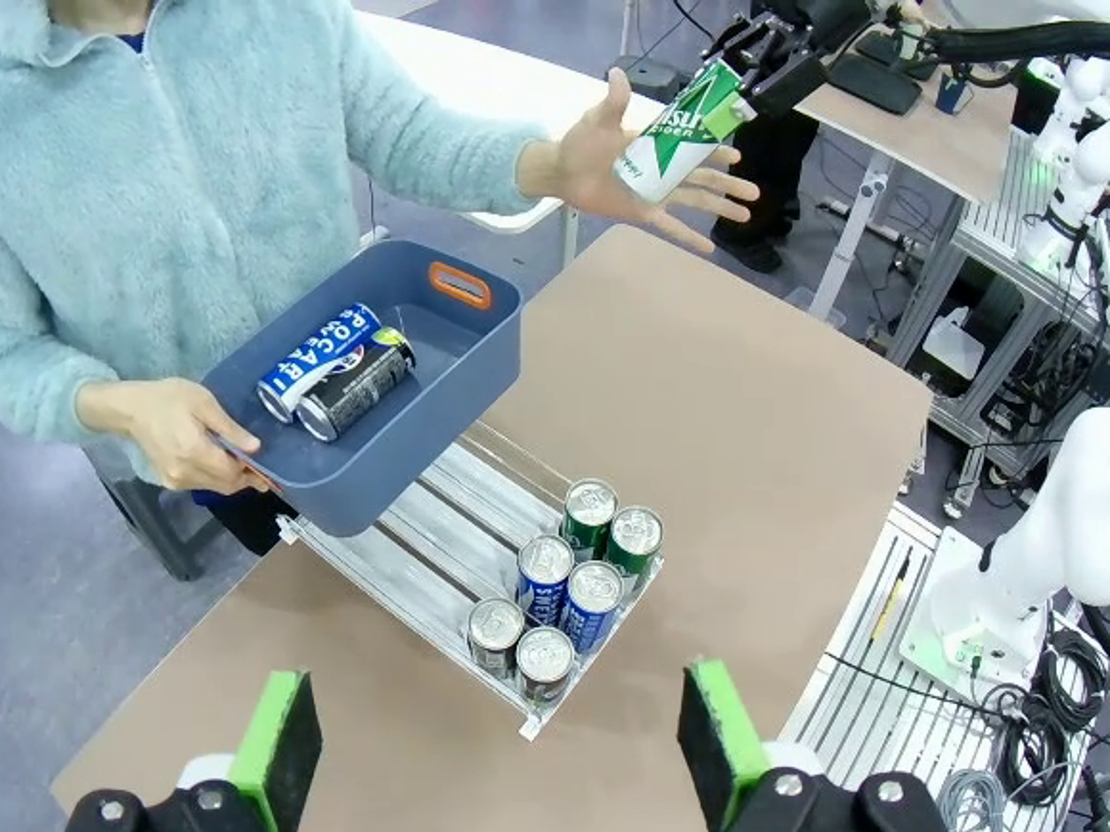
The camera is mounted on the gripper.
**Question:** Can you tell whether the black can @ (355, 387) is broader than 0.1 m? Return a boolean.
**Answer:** false

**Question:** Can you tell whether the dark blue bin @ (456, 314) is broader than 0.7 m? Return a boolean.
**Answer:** false

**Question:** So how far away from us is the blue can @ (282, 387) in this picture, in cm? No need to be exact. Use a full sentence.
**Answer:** The range from the camera to the blue can @ (282, 387) is 64 cm.

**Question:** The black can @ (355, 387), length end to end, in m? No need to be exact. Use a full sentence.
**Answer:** In the real world, the longest dimension of the black can @ (355, 387) is about 0.13 m.

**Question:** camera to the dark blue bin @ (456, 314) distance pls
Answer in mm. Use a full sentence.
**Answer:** The distance from the camera to the dark blue bin @ (456, 314) is 731 mm.

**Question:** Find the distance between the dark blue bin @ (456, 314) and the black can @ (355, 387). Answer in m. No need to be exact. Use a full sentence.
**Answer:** The distance separating the dark blue bin @ (456, 314) and the black can @ (355, 387) is roughly 0.16 m.

